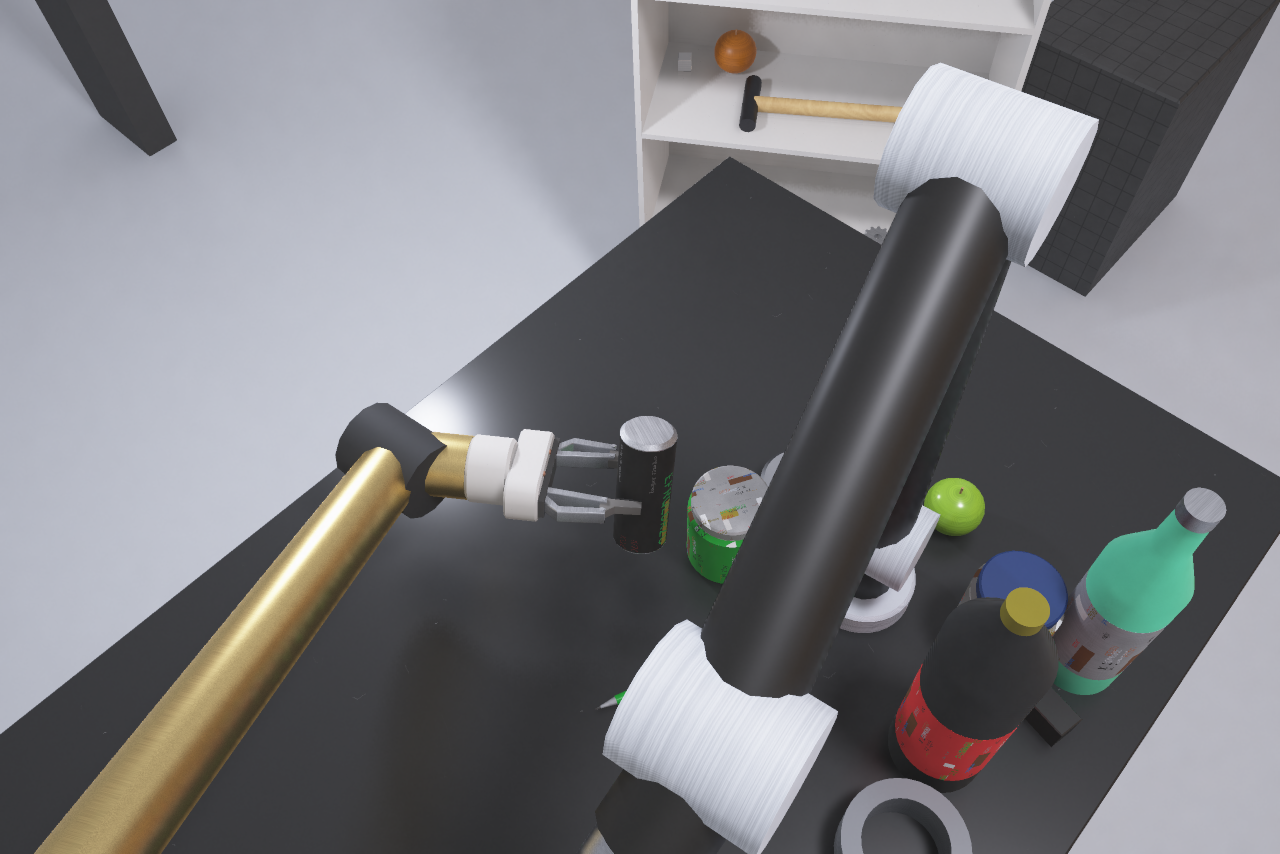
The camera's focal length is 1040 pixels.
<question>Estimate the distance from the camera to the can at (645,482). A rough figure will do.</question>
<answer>95 cm</answer>
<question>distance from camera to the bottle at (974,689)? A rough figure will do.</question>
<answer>76 cm</answer>
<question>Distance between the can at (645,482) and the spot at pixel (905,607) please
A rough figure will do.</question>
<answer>30 cm</answer>
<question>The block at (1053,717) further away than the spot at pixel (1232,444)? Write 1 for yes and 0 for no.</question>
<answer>0</answer>
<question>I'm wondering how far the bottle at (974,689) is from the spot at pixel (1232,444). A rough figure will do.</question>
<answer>143 cm</answer>
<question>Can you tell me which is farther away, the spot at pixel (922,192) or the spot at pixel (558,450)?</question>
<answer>The spot at pixel (558,450)</answer>
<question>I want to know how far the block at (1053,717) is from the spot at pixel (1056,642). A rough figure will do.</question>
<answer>7 cm</answer>
